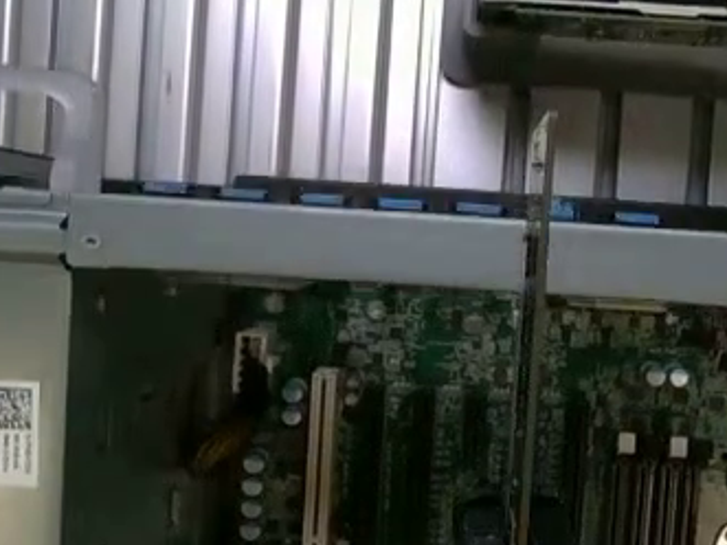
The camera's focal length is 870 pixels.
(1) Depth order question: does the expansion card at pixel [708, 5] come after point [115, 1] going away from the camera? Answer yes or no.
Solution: no
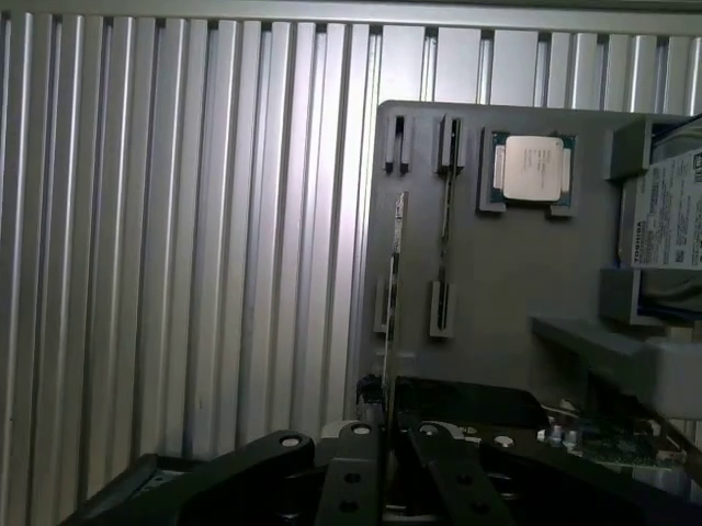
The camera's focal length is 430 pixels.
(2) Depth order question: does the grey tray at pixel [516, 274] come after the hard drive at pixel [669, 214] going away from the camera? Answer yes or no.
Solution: yes
